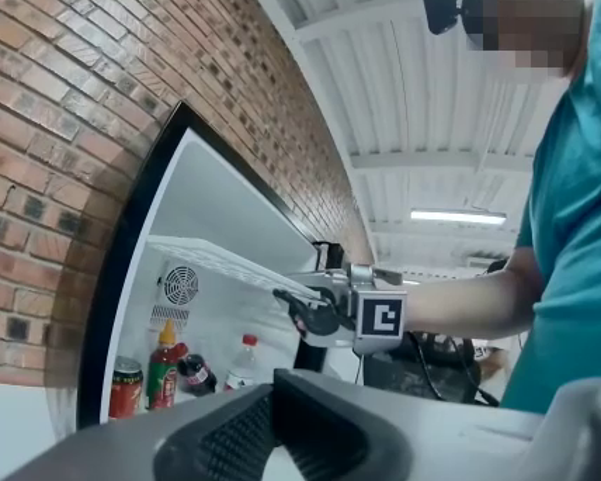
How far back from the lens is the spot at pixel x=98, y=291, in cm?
11.1 cm

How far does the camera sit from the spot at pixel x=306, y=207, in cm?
128.0 cm

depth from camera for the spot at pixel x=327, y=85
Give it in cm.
166.7 cm

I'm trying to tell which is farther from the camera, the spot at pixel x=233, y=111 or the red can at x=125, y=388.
the spot at pixel x=233, y=111

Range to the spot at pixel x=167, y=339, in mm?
310 mm

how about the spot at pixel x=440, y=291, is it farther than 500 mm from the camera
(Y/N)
N

